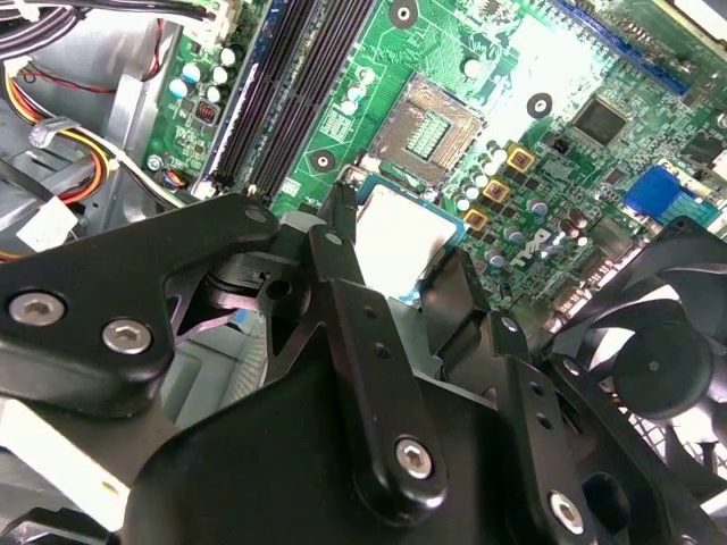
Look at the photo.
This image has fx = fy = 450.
<question>Do you think the surface at (498, 506) or the surface at (590, 159) is closer to the camera?</question>
<answer>The surface at (498, 506)</answer>
<question>Do you think the surface at (40, 317) or the surface at (407, 107) is closer to the camera?</question>
<answer>The surface at (40, 317)</answer>
<question>Do you think the surface at (627, 444) or the surface at (111, 329) is closer to the camera?</question>
<answer>The surface at (111, 329)</answer>
<question>Find the distance between the surface at (136, 265) and the camera.</question>
<answer>7.8 cm</answer>
<question>What is the true 3D distance from the surface at (627, 444) to the surface at (111, 329)?</question>
<answer>10.7 cm</answer>
<question>Distance from the surface at (136, 265) to the surface at (40, 317)?</question>
<answer>1.9 cm</answer>
<question>Could you work out the distance between the surface at (407, 107) and the surface at (590, 159)?</question>
<answer>9.5 cm</answer>
